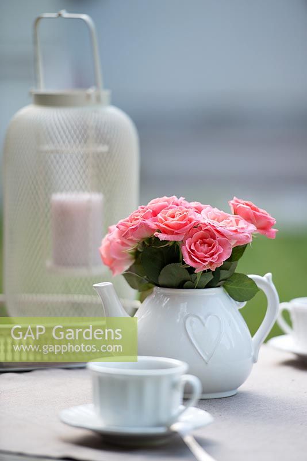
Between the white saucer at pixel <130, 433> and the teapot handle at pixel <269, 313>, the one that would be longer end to end is the white saucer.
Comparing the bouquet of pink roses and the white teacup at pixel <141, 390>, the one that measures more along its longest axis is the bouquet of pink roses.
The pink pillar candle is roughly 7 centimeters across.
The longest visible dimension of the pink pillar candle is 11 centimeters.
Between the white saucer at pixel <130, 433> and the bouquet of pink roses, the one lying at greater depth is the bouquet of pink roses.
